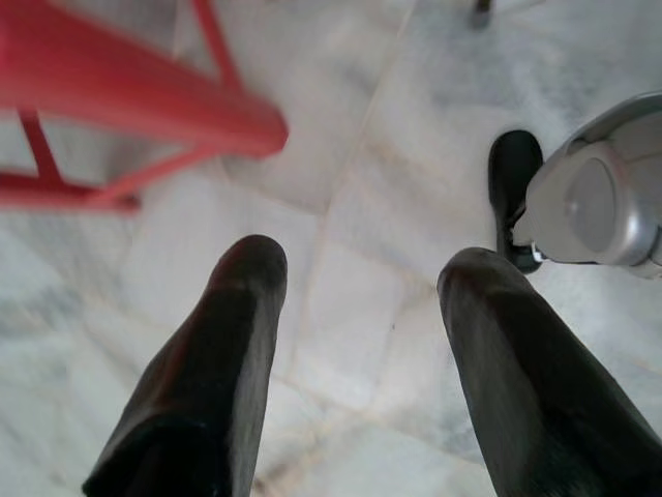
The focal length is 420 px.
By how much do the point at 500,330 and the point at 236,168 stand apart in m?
0.64

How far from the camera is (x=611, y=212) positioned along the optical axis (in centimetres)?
24.0

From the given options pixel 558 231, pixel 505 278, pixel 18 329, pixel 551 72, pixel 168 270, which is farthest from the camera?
pixel 18 329

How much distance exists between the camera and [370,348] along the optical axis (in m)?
0.66

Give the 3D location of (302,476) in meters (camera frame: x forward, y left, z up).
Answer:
(0.721, 0.055, -0.400)

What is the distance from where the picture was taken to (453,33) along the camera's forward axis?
1.873 ft

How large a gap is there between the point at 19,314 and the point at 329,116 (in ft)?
2.44

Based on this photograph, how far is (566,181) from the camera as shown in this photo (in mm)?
286

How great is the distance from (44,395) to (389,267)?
2.518ft

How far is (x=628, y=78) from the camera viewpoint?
0.54m

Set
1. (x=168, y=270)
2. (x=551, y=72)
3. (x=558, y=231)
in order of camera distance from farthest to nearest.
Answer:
1. (x=168, y=270)
2. (x=551, y=72)
3. (x=558, y=231)

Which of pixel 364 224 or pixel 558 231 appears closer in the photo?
pixel 558 231

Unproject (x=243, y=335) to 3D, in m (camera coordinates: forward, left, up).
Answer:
(0.066, 0.014, -0.014)

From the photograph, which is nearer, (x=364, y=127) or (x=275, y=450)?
(x=364, y=127)

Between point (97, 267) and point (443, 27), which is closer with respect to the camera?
point (443, 27)

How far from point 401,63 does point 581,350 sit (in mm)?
598

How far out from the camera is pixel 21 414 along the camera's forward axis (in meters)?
0.88

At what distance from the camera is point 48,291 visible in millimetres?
806

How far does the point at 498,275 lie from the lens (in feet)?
0.28

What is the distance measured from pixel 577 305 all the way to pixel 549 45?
360mm

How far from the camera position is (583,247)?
0.27 meters

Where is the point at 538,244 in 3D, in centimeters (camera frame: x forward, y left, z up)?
(34.9, -17.2, 0.2)

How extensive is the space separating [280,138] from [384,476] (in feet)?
1.88
